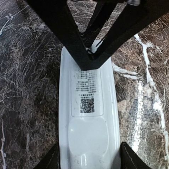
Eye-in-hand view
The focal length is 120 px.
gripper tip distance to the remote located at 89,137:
0.021 metres
